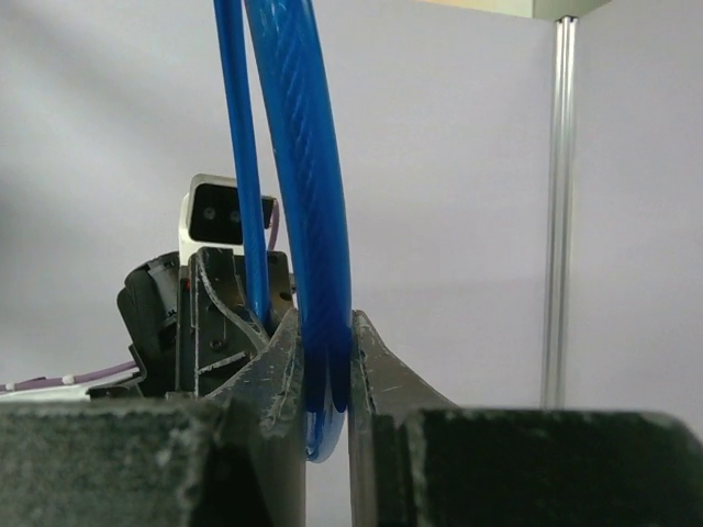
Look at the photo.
Looking at this photo, is pixel <309, 344> or pixel <479, 47> farther from where the picture was taken? Probably pixel <479, 47>.
Which is nearer to us in this shot, pixel <297, 333> or pixel <549, 21>? Going with pixel <297, 333>.
Which object has the greater depth, pixel <647, 113> or pixel <577, 112>? That's pixel <577, 112>.
